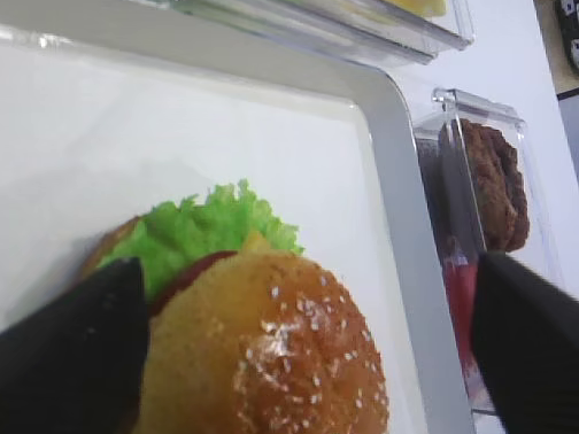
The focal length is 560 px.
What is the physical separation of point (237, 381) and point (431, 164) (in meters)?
0.241

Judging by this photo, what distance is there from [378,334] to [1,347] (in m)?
0.246

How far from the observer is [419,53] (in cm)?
30.0

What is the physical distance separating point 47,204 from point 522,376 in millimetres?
145

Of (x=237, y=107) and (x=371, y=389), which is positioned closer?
(x=371, y=389)

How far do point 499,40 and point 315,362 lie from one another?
0.506 meters

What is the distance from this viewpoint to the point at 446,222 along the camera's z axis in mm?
341

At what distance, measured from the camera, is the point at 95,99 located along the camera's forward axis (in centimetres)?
19.9

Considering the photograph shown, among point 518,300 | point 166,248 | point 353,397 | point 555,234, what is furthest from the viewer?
point 555,234

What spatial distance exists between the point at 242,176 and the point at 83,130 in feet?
0.247

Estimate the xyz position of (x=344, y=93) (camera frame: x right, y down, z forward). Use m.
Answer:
(0.031, -0.070, 0.317)

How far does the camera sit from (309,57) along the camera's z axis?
267 millimetres

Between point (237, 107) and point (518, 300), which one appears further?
point (237, 107)

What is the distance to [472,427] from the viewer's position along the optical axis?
1.046ft

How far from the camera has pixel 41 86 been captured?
0.185 meters

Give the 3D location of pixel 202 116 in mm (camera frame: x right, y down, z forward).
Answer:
(-37, -42, 237)

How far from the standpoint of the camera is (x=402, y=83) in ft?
1.260

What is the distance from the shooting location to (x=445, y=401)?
32.5 cm

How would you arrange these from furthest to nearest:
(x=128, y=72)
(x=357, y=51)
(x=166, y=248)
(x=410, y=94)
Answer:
(x=410, y=94), (x=357, y=51), (x=128, y=72), (x=166, y=248)

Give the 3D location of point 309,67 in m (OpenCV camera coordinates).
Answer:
(0.010, -0.074, 0.276)

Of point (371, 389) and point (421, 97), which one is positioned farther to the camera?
point (421, 97)

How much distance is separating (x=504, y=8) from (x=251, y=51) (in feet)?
1.495

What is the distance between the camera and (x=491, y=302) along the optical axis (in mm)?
111
